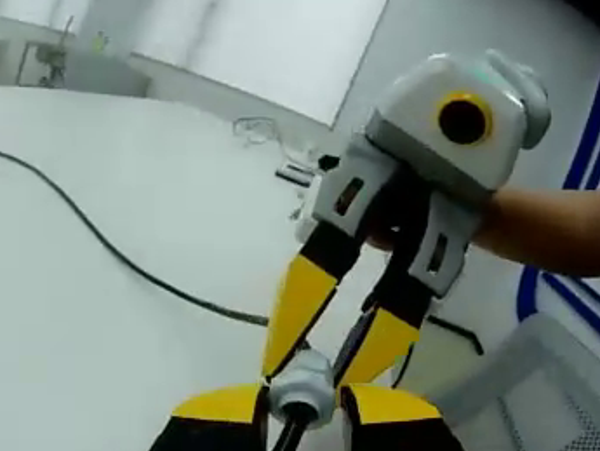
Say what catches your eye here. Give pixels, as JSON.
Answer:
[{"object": "black cable", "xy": [284, 446]}]

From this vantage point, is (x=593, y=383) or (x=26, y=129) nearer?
(x=593, y=383)

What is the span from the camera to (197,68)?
2.435 meters

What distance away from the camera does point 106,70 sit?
4.908 ft

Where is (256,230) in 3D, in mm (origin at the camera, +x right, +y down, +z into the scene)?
(-74, 9, 628)

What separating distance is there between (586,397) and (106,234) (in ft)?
1.639

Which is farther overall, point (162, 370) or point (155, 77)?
point (155, 77)

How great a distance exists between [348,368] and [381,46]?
2406mm

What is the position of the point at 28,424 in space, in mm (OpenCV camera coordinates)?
(-166, 122, 155)

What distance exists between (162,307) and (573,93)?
2.728 meters

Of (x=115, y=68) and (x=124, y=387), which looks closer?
(x=124, y=387)

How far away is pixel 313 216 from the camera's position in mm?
167

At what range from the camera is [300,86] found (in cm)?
234.4

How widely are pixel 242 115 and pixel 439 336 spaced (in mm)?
2059

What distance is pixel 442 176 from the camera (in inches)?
7.40

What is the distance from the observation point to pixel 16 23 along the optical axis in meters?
2.555

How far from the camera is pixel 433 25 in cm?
203.8

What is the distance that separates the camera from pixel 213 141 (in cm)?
122.6
